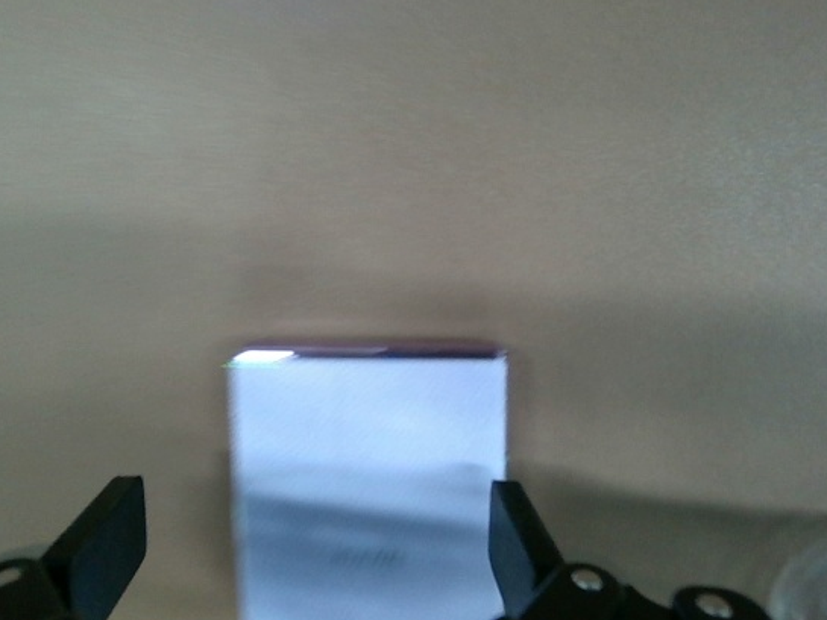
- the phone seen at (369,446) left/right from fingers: 1.3 centimeters right
